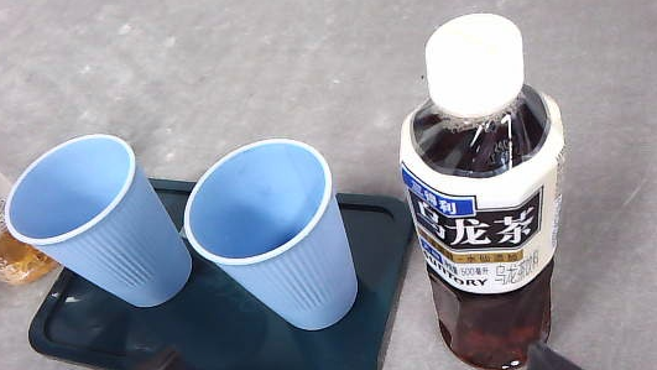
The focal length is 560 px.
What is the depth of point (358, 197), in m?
0.412
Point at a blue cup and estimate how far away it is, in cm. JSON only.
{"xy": [84, 204], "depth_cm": 37.8}
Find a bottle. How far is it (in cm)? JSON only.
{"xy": [483, 145], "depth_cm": 19.0}
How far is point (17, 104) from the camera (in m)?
0.591
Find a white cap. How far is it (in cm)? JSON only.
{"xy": [474, 52], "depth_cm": 17.8}
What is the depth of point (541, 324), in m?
0.297
